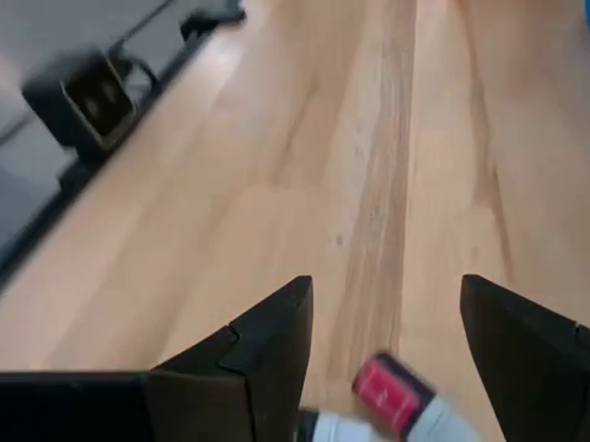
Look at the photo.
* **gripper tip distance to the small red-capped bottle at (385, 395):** 4.0 centimetres
